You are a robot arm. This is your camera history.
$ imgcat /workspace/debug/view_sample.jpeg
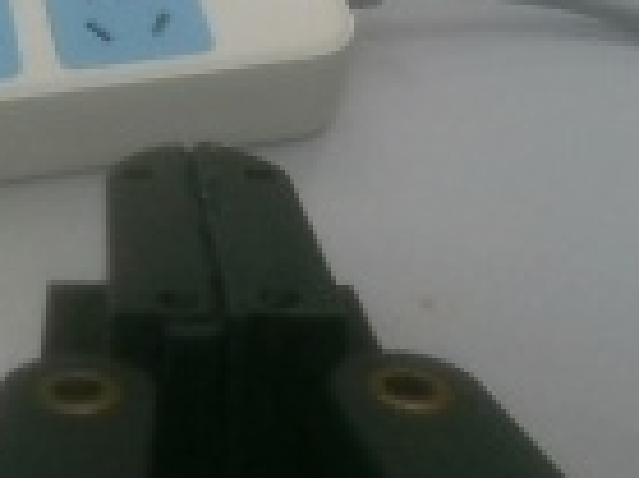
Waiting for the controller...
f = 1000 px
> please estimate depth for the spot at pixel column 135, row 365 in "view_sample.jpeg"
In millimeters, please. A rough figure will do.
roughly 82 mm
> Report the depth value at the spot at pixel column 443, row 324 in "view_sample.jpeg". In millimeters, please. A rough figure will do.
roughly 220 mm
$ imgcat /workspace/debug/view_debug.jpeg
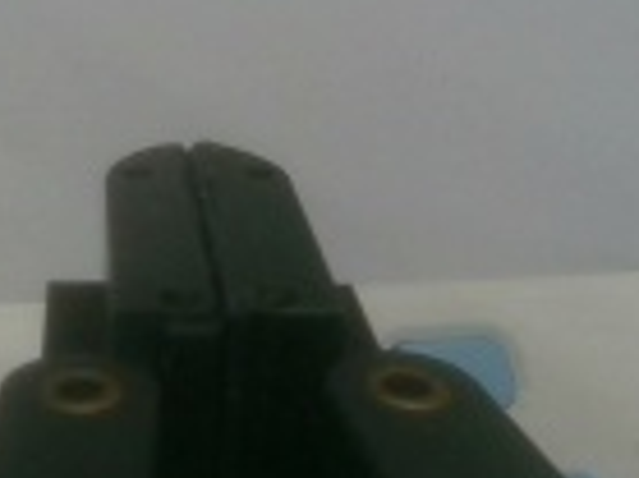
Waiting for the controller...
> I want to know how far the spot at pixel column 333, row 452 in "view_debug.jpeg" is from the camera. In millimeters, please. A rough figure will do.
roughly 75 mm
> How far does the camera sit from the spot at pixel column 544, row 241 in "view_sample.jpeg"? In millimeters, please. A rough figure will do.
roughly 238 mm
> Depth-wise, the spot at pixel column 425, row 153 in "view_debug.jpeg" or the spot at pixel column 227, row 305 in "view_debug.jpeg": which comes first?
the spot at pixel column 227, row 305 in "view_debug.jpeg"
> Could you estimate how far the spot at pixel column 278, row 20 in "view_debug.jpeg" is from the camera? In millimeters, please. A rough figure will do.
roughly 227 mm
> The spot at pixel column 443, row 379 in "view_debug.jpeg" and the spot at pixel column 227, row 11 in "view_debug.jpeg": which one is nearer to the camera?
the spot at pixel column 443, row 379 in "view_debug.jpeg"
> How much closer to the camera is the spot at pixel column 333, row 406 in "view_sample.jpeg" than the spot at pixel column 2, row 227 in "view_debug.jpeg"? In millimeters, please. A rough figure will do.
115 mm
